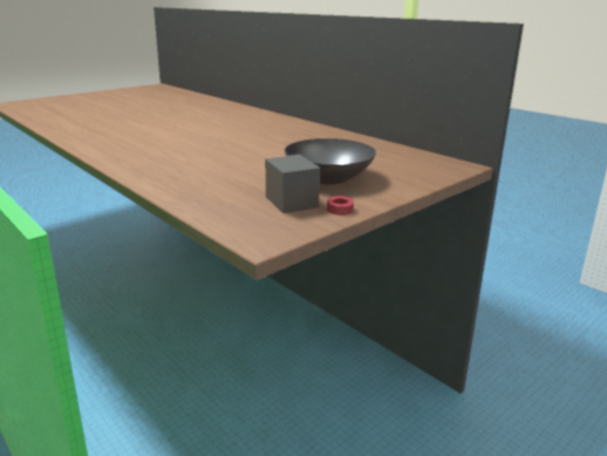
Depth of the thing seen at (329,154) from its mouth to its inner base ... 2.5 inches
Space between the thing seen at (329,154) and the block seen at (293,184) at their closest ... 0.4 inches
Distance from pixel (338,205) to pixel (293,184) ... 3.7 inches
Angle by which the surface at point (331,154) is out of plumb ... 44 deg
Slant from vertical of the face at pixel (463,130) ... 0 deg
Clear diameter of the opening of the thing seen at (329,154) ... 8.0 inches
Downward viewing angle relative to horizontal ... 25 deg
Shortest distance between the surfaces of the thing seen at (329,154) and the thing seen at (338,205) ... 2.8 inches
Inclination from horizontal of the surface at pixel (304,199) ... 90 deg
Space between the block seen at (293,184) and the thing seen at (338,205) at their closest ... 0.6 inches
